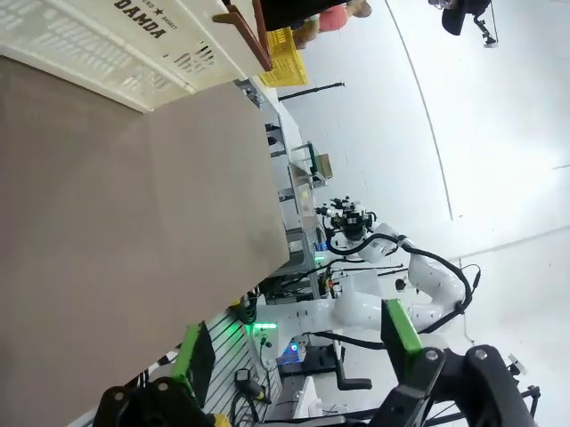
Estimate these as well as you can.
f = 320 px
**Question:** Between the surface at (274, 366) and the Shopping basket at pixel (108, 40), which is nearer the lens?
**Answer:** The Shopping basket at pixel (108, 40).

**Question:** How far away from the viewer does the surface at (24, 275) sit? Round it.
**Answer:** Approx. 0.2 m.

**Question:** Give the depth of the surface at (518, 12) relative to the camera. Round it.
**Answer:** Approx. 3.2 m.

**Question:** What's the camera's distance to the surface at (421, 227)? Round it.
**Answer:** Approx. 4.1 m.

